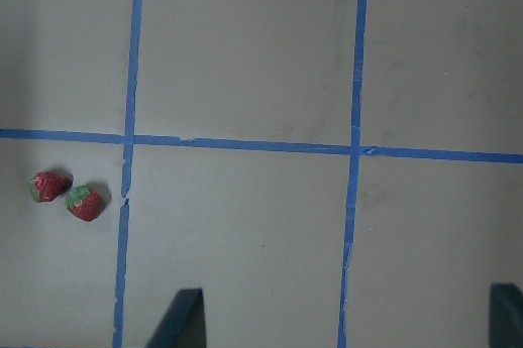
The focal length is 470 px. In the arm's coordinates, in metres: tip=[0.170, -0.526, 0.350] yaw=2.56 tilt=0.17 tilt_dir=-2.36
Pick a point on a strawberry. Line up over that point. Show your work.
Strawberry: at (47, 187)
Spot straight below the gripper: (313, 200)
Gap right in the picture ≈ -0.272 m
Gap up in the picture ≈ 0.023 m
Picture right, in the arm's axes = (cos(yaw), sin(yaw)) = (cos(2.56), sin(2.56)) = (-0.836, 0.549)
Picture up, in the arm's axes = (-sin(yaw), cos(yaw)) = (-0.549, -0.836)
Move = gap right * picture right + gap up * picture up = -0.272 * (-0.836, 0.549) + 0.023 * (-0.549, -0.836) = (0.215, -0.169) m
New position = tip + move = (0.170, -0.526) + (0.215, -0.169) = (0.385, -0.695) m
Distance to move = sqrt(0.215^2 + (-0.169)^2) = 0.273 m
Lined up before moving (within 0.02 m)? 0.273 >= 0.02, so no
